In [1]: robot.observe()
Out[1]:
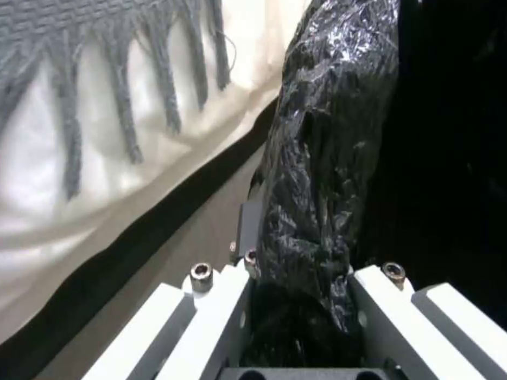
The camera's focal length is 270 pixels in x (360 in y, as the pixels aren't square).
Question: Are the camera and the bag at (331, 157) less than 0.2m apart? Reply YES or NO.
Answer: YES.

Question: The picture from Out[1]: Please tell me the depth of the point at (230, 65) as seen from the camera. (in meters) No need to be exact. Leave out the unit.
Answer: 0.36

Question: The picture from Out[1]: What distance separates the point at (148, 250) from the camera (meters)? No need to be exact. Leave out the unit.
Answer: 0.38

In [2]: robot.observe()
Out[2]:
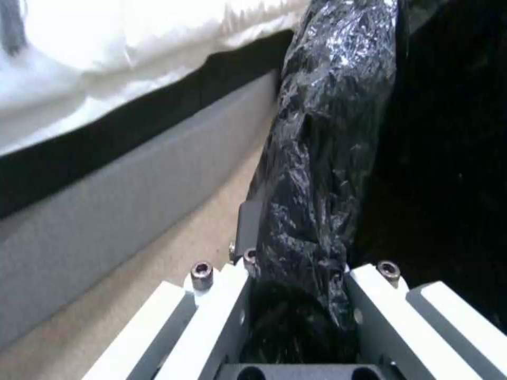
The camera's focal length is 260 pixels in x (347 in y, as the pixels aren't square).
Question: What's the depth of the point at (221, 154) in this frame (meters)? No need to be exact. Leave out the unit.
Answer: 0.76

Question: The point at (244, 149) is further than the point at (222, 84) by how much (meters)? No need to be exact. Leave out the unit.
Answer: 0.21

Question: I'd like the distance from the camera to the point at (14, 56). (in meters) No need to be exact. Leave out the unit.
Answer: 0.25

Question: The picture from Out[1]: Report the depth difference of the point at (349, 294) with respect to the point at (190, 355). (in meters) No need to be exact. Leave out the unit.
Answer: 0.02

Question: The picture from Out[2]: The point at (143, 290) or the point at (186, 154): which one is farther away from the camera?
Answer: point at (186, 154)

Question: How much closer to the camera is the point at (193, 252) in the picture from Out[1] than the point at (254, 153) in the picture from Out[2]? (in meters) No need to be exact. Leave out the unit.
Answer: 0.46

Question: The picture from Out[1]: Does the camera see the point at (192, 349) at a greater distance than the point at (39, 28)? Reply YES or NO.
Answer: NO.

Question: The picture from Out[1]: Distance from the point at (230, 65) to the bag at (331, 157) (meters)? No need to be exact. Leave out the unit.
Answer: 0.30

